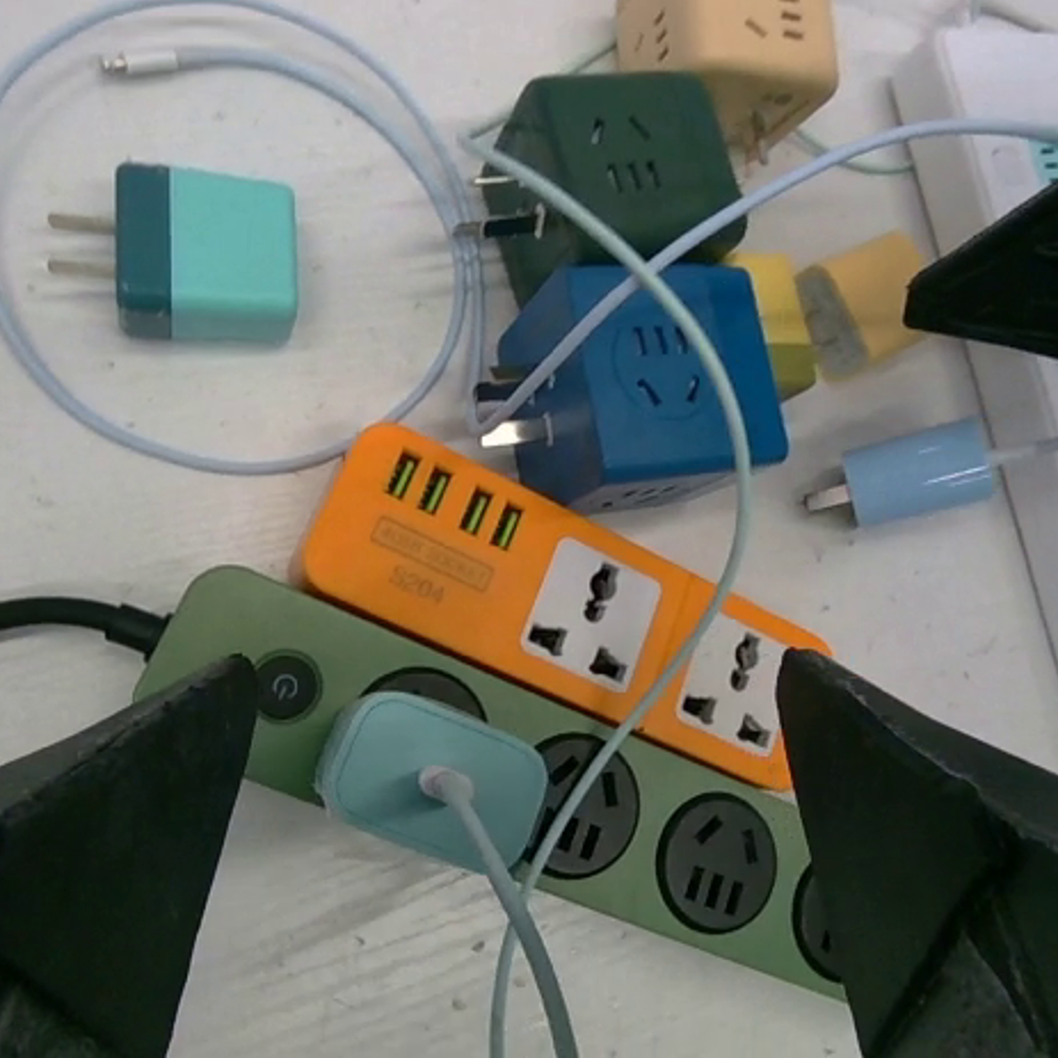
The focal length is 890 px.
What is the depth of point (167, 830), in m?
0.11
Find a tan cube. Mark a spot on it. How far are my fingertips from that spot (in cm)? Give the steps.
Where the fingertips would meet: at (518, 664), depth ≈ 14.8 cm
Tan cube: at (743, 23), depth ≈ 27.2 cm
Forward = object depth - fingertip depth = 27.2 - 14.8 = 12.4 cm
Right of the fingertips ≈ 6.2 cm
Down from the fingertips ≈ -17.6 cm
Straight-line distance = sqrt(forward^2 + right^2 + down^2) = sqrt(12.4^2 + 6.2^2 + (-17.6)^2) = 22.4 cm
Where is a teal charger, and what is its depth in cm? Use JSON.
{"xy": [394, 736], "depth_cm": 17.6}
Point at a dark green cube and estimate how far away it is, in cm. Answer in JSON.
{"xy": [631, 142], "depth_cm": 24.7}
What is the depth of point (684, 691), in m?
0.25
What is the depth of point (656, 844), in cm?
23.8
